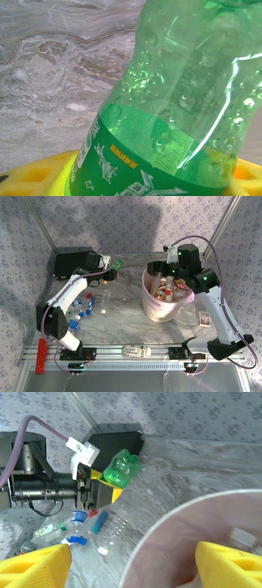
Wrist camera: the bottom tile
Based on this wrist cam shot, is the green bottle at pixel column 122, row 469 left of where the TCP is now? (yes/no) Yes.
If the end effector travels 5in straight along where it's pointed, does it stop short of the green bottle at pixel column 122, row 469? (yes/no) Yes.
